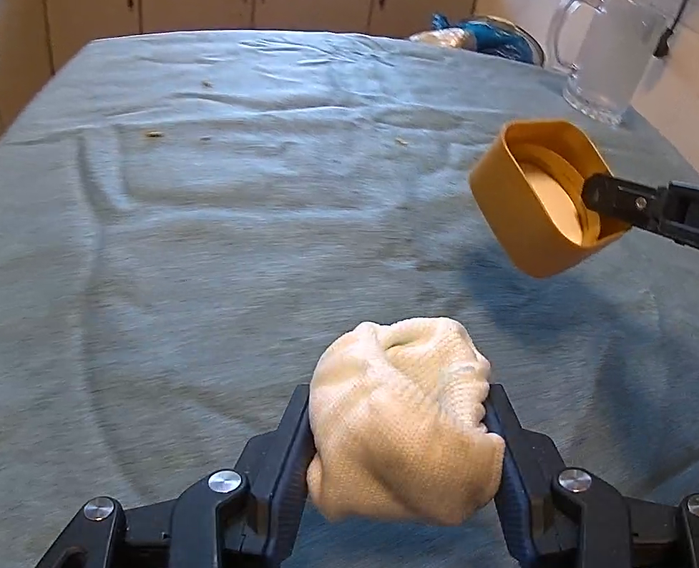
- pixel 233,343 depth estimate: 7 inches.
- grey tablecloth (x, y): 189,250
